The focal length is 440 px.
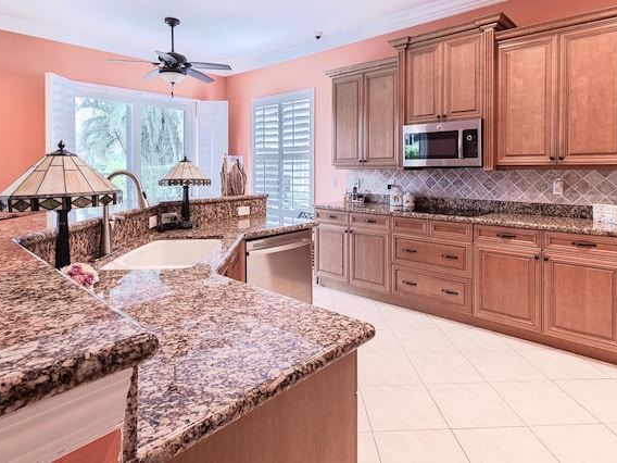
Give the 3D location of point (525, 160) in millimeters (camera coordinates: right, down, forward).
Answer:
(1717, -563, 3487)

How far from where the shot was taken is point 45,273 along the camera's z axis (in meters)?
0.85

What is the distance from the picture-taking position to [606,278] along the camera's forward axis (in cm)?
290

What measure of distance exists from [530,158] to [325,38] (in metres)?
2.94

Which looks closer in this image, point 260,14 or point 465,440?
point 465,440

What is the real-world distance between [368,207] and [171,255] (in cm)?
242

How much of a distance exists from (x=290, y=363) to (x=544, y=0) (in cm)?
406

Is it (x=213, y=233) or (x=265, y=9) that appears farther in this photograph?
(x=265, y=9)

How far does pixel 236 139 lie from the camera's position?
6662mm

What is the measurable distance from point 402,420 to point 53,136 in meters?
4.51

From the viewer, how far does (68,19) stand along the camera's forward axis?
15.6ft

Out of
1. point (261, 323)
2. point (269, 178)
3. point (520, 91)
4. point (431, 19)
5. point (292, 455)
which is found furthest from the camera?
point (269, 178)

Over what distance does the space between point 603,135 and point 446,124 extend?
1.18 meters

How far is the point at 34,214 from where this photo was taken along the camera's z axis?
2508 millimetres

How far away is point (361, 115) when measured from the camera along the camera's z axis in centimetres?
460

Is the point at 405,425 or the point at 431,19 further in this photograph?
the point at 431,19

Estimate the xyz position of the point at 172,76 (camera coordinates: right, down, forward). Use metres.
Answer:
(-1.32, -1.49, 4.29)

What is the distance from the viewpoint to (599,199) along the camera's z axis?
345cm

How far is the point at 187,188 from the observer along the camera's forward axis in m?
3.24

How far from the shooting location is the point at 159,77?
19.8 feet

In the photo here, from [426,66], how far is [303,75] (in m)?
2.10

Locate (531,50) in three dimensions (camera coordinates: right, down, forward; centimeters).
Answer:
(172, -139, 339)

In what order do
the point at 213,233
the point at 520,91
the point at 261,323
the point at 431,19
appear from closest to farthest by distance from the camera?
1. the point at 261,323
2. the point at 213,233
3. the point at 520,91
4. the point at 431,19
